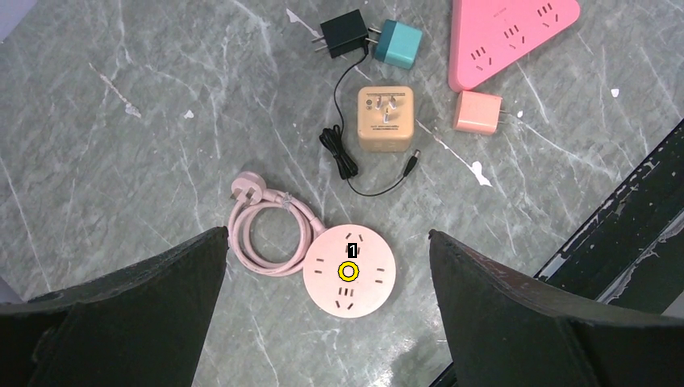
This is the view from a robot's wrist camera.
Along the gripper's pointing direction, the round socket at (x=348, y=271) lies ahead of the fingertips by 9.4cm.
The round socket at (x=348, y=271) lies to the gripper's right.
